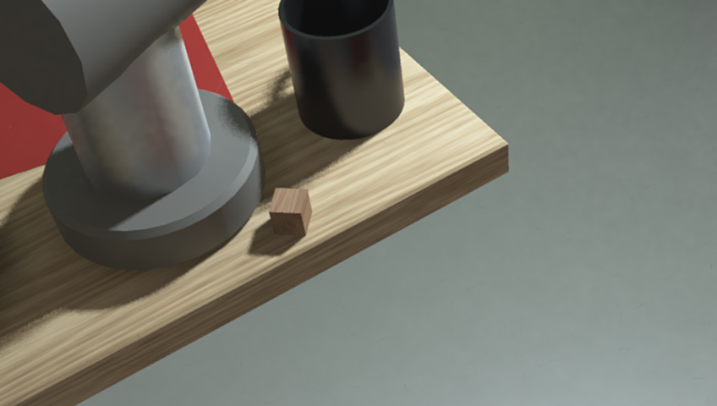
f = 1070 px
(1) what is distance of the block @ column 290, row 211 to the camera
In centimeters, please.
Solution: 64.6 cm
(2) What distance is the spot at pixel column 121, row 14 from the camera at? In centimeters, please.
Solution: 53.8 cm
(3) Let me know the depth of the spot at pixel column 510, row 173. In centimeters, please.
Solution: 196.2 cm
(4) depth from camera for the spot at pixel column 626, row 43
In centimeters, please.
Solution: 218.0 cm
(5) Find the distance between the spot at pixel column 283, row 395 and the camera. In centimeters, please.
Solution: 168.3 cm
(6) depth check: the spot at pixel column 369, row 329 beyond the spot at pixel column 244, row 176?
Solution: yes
